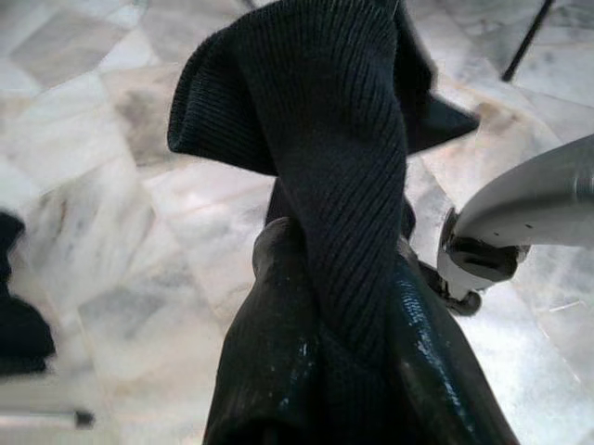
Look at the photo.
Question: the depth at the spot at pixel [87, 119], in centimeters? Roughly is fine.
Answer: 103 centimeters or so.

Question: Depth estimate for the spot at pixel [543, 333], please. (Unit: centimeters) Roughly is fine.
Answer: 77 centimeters or so.

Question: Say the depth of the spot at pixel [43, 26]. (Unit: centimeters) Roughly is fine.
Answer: Roughly 116 centimeters.

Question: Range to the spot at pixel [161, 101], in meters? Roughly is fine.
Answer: 1.04 meters.

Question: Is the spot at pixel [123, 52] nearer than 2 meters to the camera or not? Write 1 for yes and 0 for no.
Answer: 1

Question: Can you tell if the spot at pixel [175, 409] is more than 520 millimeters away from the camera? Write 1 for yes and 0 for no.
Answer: 1

